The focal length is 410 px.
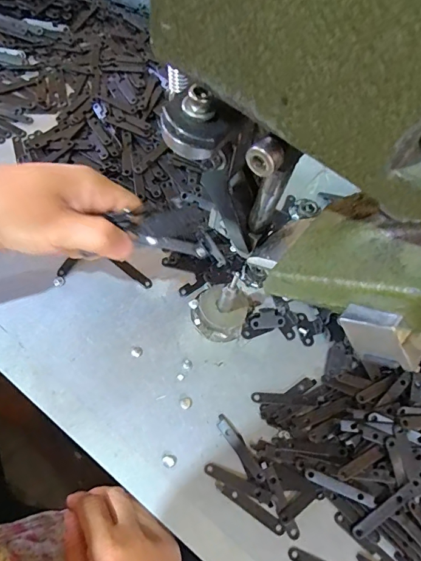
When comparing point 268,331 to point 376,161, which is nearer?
point 376,161

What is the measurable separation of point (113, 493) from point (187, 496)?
64 mm

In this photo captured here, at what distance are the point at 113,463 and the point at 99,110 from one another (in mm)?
333

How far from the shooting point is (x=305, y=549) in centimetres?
28.2

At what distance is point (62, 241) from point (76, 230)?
0.040 feet

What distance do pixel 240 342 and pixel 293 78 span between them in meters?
0.256

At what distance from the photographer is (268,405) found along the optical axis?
0.319 meters

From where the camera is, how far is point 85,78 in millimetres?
442

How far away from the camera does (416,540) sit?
0.288 metres

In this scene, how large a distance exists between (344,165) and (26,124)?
0.391 meters

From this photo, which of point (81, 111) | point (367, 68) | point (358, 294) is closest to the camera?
point (367, 68)

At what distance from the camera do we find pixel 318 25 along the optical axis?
0.304 feet

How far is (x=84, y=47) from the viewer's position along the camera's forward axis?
0.461 meters

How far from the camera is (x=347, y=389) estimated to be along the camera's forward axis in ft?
1.071

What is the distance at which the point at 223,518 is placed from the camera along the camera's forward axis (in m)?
0.284

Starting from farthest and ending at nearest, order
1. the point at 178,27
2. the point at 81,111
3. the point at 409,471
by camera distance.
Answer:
1. the point at 81,111
2. the point at 409,471
3. the point at 178,27

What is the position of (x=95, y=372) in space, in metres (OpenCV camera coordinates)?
(-0.091, 0.073, 0.318)

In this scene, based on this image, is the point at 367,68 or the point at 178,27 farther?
the point at 178,27

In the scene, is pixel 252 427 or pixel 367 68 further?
pixel 252 427

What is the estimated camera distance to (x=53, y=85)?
0.435 meters

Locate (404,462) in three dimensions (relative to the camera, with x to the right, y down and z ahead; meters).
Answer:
(0.140, 0.132, 0.302)

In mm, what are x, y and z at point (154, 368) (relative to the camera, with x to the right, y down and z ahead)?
(-45, 70, 323)

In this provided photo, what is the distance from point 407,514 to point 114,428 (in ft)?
0.714
